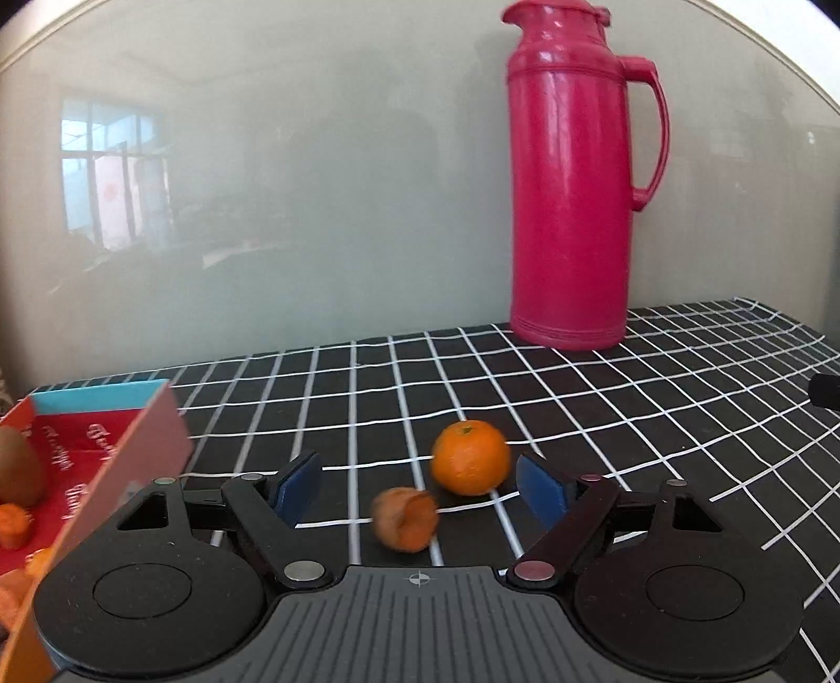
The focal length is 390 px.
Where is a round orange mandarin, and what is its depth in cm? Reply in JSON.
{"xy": [471, 457], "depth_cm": 19.2}
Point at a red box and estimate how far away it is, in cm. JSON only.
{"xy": [142, 447], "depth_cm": 17.9}
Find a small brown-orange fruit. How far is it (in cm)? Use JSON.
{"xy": [405, 519], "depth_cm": 16.3}
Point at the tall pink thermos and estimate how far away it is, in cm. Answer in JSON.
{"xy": [573, 184], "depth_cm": 31.2}
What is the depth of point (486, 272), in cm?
44.5
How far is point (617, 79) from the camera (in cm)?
26.3
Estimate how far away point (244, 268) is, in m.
0.400
